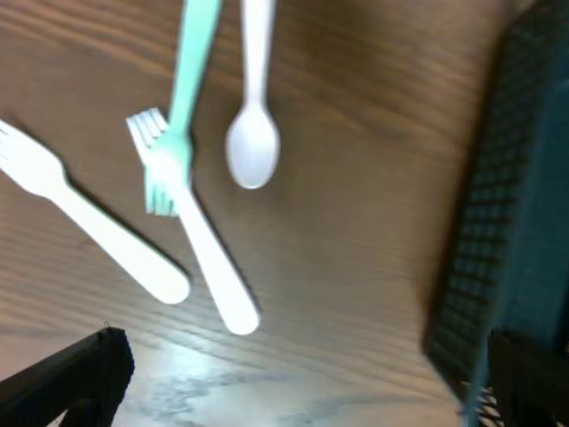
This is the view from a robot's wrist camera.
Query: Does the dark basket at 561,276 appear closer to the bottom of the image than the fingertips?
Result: No.
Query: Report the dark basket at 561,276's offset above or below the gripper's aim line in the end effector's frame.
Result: It's 10.2 cm down.
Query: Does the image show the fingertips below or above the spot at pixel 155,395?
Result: The fingertips appear above the spot at pixel 155,395 in the image.
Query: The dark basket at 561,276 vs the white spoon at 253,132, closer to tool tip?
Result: The answer is the white spoon.
